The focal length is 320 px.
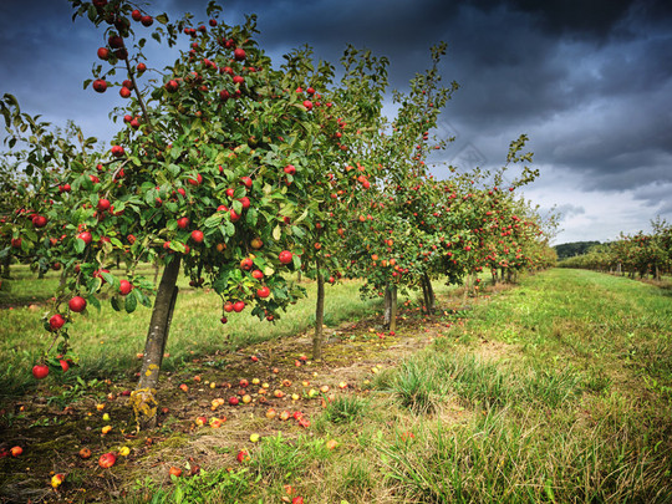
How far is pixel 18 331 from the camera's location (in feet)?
22.4

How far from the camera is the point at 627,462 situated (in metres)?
2.09

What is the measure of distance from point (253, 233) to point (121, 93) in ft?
5.32

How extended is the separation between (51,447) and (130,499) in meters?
1.27

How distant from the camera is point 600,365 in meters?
4.53

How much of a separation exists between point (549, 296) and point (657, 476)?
39.0ft

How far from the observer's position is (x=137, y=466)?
2.58 metres

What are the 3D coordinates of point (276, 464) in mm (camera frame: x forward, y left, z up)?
(2423, 454, -1631)

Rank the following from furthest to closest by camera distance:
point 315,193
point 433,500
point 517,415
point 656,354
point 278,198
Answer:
point 656,354
point 315,193
point 517,415
point 278,198
point 433,500

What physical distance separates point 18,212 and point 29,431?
2091 mm

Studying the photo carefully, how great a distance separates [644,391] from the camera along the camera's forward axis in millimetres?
3781

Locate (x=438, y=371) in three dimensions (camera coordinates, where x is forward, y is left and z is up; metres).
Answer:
(3.92, -1.28, -1.48)

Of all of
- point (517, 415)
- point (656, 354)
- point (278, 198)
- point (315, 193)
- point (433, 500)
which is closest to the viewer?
point (433, 500)

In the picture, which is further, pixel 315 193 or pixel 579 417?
pixel 315 193

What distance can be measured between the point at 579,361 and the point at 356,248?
4186 mm

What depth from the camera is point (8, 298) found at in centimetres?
1151

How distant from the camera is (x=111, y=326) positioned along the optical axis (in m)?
7.64

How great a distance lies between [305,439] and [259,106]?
3222mm

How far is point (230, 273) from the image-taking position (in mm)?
2628

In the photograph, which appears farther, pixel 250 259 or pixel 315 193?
pixel 315 193

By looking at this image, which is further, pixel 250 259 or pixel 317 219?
pixel 317 219

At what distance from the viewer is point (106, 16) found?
2444 millimetres

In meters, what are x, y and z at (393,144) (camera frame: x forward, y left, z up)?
(6.25, -1.15, 2.13)
